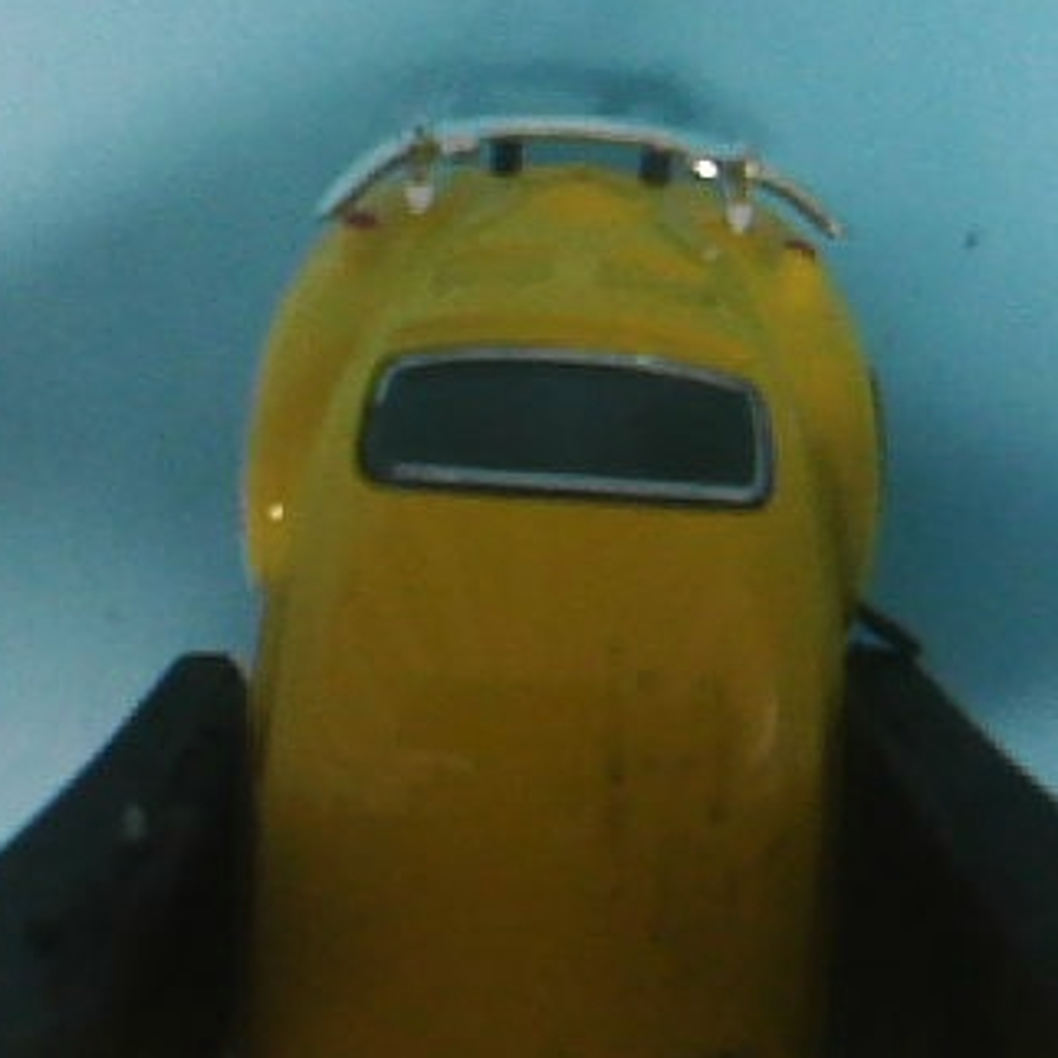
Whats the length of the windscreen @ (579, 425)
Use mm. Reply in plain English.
A ruler laid along the windscreen @ (579, 425) would read about 26mm.

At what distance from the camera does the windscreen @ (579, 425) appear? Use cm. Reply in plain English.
The windscreen @ (579, 425) appears at a camera distance of 10.6cm.

